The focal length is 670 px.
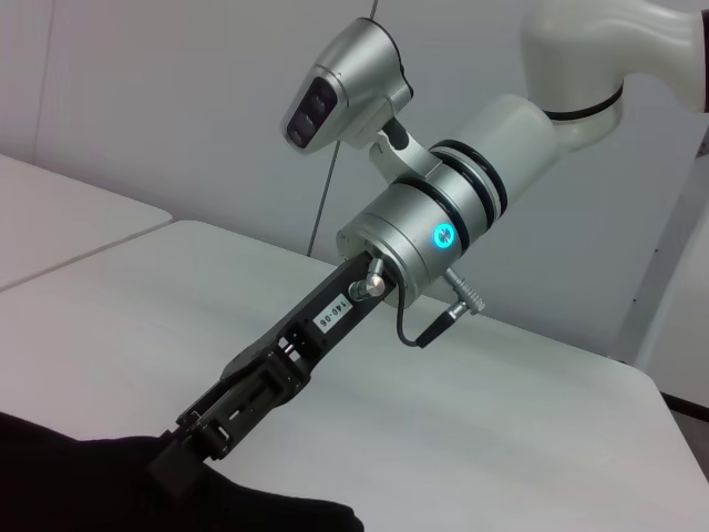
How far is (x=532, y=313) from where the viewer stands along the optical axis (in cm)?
83.0

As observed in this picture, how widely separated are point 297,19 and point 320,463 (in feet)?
1.767

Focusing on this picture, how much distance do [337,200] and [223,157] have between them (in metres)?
0.152

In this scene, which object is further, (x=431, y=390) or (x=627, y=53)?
(x=431, y=390)

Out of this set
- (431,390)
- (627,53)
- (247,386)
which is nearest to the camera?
(247,386)

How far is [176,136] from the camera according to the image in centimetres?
84.3

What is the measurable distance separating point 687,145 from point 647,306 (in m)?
1.381

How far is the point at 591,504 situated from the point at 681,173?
0.450m

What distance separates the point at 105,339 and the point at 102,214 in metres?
0.302

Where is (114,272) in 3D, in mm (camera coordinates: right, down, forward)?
(-216, 2, 631)

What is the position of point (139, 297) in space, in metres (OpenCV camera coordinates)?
(-0.182, 0.024, 0.592)

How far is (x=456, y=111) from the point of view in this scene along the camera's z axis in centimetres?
78.2

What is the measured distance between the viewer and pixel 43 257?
0.616 m

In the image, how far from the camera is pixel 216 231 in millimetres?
831

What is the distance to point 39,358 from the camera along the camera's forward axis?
46.0 centimetres

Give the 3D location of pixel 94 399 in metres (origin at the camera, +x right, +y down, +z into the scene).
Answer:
(-0.161, 0.083, 0.433)

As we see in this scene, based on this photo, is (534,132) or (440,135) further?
(440,135)

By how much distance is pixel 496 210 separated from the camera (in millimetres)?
392

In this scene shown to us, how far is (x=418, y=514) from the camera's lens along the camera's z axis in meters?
0.411

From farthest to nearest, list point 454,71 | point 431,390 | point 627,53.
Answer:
point 454,71
point 431,390
point 627,53

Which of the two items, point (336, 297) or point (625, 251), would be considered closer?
point (336, 297)

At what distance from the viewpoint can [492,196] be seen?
0.385 m

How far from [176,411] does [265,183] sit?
1.465ft
